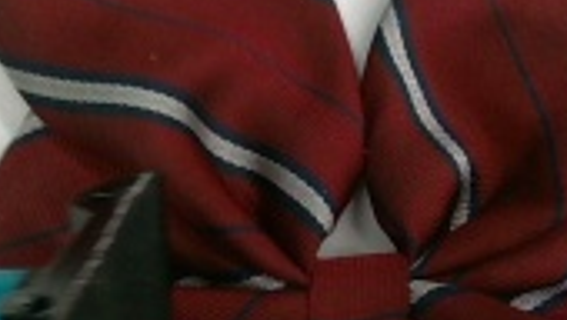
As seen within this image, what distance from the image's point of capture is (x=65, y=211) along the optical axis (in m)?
0.10

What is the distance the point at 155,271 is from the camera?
0.299ft

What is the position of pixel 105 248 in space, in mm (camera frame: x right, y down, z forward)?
(-18, 9, 75)

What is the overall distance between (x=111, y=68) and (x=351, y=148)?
0.135ft

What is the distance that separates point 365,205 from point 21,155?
0.192ft

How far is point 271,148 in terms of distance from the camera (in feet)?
0.39

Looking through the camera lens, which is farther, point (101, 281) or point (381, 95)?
point (381, 95)

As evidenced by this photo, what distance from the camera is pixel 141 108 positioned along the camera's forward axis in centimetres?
11.5

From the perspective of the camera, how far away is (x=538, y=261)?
0.375ft

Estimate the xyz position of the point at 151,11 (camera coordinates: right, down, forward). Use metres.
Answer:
(-0.022, -0.025, 0.125)

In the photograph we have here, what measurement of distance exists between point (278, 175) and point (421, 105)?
29mm

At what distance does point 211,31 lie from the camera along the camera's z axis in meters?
0.12

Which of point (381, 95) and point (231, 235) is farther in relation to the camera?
point (381, 95)

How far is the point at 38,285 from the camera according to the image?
0.226 feet

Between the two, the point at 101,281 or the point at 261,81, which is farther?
the point at 261,81

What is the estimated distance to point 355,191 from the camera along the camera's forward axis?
125 millimetres

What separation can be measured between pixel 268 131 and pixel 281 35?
0.77 inches

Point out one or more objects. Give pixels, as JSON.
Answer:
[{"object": "striped bow tie", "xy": [338, 111]}]
